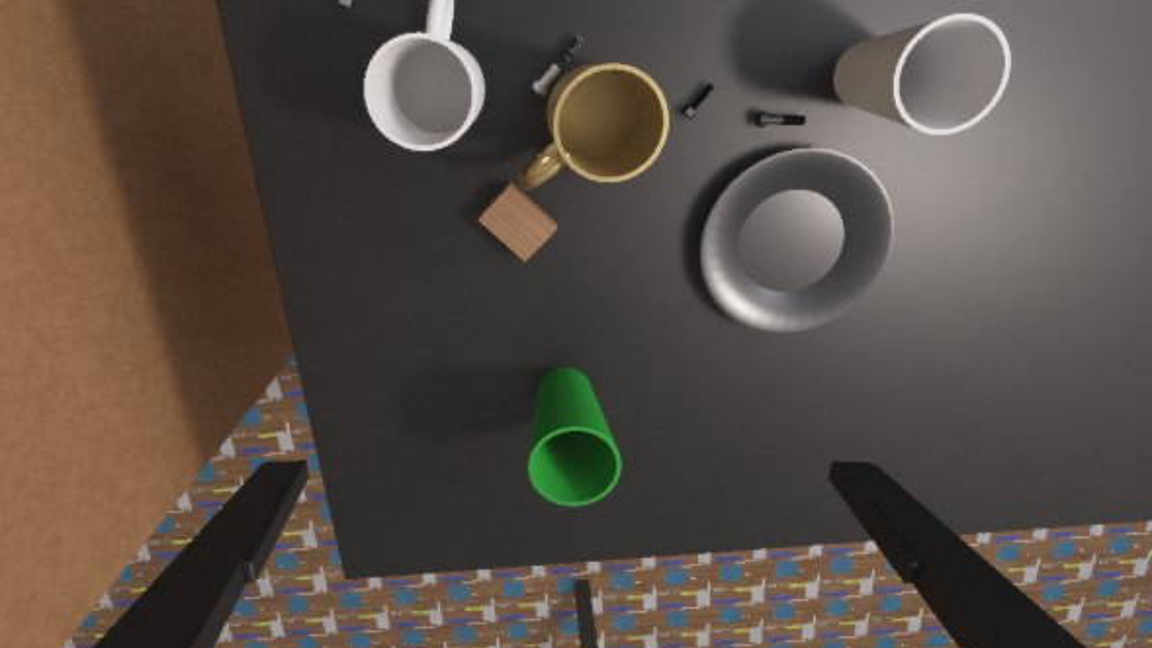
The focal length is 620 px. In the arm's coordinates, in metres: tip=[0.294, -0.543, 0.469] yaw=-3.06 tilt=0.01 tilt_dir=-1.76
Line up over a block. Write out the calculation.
Block: at (517, 222)
Spot straight below the gripper: (532, 171)
Gap right in the image ≈ -0.012 m
Gap up in the image ≈ -0.037 m
Image right, in the arm's axes = (cos(yaw), sin(yaw)) = (cos(-3.06), sin(-3.06)) = (-0.997, -0.082)
Image up, in the arm's axes = (-sin(yaw), cos(yaw)) = (0.082, -0.997)
Move = gap right × image right + gap up × image up = -0.012 × (-0.997, -0.082) + (-0.037) × (0.082, -0.997) = (0.009, 0.038) m
New position = tip + move = (0.294, -0.543) + (0.009, 0.038) = (0.303, -0.505) m
Length of the move = √(0.009² + 0.038²) = 0.039 m
Lined up to begin with (within 0.02 m)? 0.039 ≥ 0.02, so no
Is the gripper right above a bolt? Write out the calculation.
Bolt: at (556, 67)
Spot straight below the gripper: (532, 171)
Gap right in the image ≈ 0.016 m
Gap up in the image ≈ 0.077 m
Image right, in the arm's axes = (cos(yaw), sin(yaw)) = (cos(-3.06), sin(-3.06)) = (-0.997, -0.082)
Image up, in the arm's axes = (-sin(yaw), cos(yaw)) = (0.082, -0.997)
Move = gap right × image right + gap up × image up = 0.016 × (-0.997, -0.082) + 0.077 × (0.082, -0.997) = (-0.010, -0.078) m
New position = tip + move = (0.294, -0.543) + (-0.010, -0.078) = (0.284, -0.621) m
Length of the move = √((-0.010)² + (-0.078)²) = 0.079 m
Lined up (within 0.02 m)? 0.079 ≥ 0.02, so no
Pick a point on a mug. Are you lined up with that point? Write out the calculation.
Mug: at (601, 126)
Spot straight below the gripper: (532, 171)
Gap right in the image ≈ 0.052 m
Gap up in the image ≈ 0.035 m
Image right, in the arm's axes = (cos(yaw), sin(yaw)) = (cos(-3.06), sin(-3.06)) = (-0.997, -0.082)
Image up, in the arm's axes = (-sin(yaw), cos(yaw)) = (0.082, -0.997)
Move = gap right × image right + gap up × image up = 0.052 × (-0.997, -0.082) + 0.035 × (0.082, -0.997) = (-0.049, -0.039) m
New position = tip + move = (0.294, -0.543) + (-0.049, -0.039) = (0.245, -0.582) m
Length of the move = √((-0.049)² + (-0.039)²) = 0.063 m
Lined up (within 0.02 m)? 0.063 ≥ 0.02, so no
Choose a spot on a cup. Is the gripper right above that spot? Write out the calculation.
Cup: at (572, 453)
Spot straight below the gripper: (532, 171)
Gap right in the image ≈ 0.034 m
Gap up in the image ≈ -0.221 m
Image right, in the arm's axes = (cos(yaw), sin(yaw)) = (cos(-3.06), sin(-3.06)) = (-0.997, -0.082)
Image up, in the arm's axes = (-sin(yaw), cos(yaw)) = (0.082, -0.997)
Move = gap right × image right + gap up × image up = 0.034 × (-0.997, -0.082) + (-0.221) × (0.082, -0.997) = (-0.052, 0.218) m
New position = tip + move = (0.294, -0.543) + (-0.052, 0.218) = (0.242, -0.325) m
Length of the move = √((-0.052)² + 0.218²) = 0.224 m
Lined up (within 0.02 m)? 0.224 ≥ 0.02, so no
